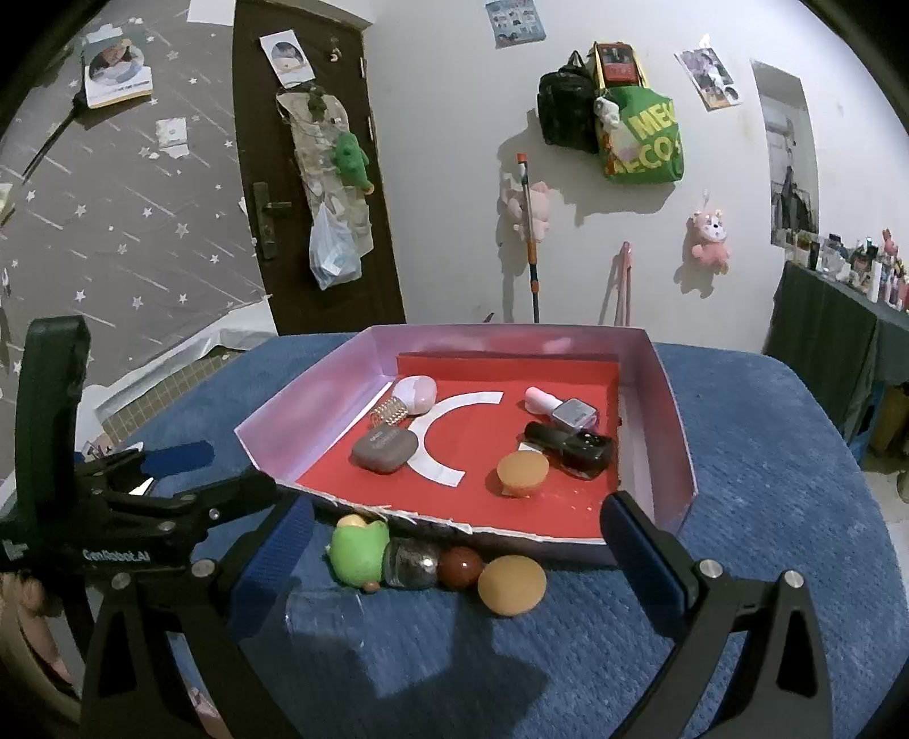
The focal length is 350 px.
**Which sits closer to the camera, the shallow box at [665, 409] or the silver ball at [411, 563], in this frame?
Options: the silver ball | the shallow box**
the silver ball

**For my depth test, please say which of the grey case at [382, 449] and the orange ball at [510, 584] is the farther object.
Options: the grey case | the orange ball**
the grey case

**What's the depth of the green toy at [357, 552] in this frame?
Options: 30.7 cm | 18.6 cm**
18.6 cm

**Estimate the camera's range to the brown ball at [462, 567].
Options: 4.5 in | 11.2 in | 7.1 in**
7.1 in

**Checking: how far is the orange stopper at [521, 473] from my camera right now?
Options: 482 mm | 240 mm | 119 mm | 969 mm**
240 mm

